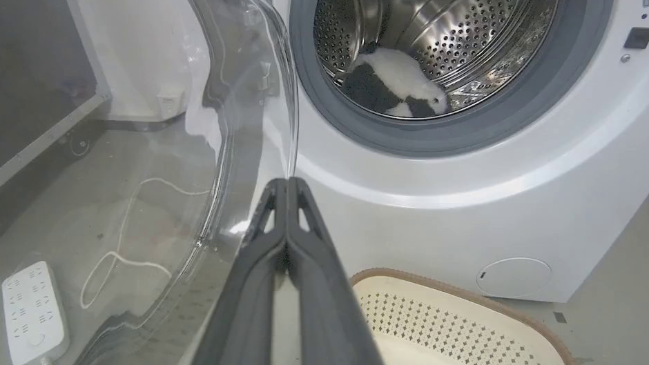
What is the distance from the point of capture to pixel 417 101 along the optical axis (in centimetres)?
62.8

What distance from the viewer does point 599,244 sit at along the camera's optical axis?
0.53 meters

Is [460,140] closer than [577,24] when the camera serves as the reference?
No

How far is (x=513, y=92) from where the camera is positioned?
1.494ft

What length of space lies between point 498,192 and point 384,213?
16.1 cm

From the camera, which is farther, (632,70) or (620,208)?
(620,208)

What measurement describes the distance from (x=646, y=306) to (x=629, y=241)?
16.4 cm

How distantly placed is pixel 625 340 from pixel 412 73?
589 mm

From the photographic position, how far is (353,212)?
0.55m

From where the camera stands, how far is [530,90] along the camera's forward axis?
42.8 centimetres

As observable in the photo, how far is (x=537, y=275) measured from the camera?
588mm

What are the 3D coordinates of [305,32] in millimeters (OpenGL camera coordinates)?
(-23, 177, -391)

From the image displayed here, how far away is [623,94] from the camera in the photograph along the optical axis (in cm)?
40.3

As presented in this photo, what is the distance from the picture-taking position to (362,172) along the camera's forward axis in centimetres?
51.4

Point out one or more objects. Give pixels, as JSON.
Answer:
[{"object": "white power strip", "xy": [32, 313]}]

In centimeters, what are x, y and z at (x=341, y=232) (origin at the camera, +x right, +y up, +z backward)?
(2.6, -8.3, -57.2)

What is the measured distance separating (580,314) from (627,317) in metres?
0.08

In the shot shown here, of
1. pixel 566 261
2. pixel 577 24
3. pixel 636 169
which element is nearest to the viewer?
pixel 577 24
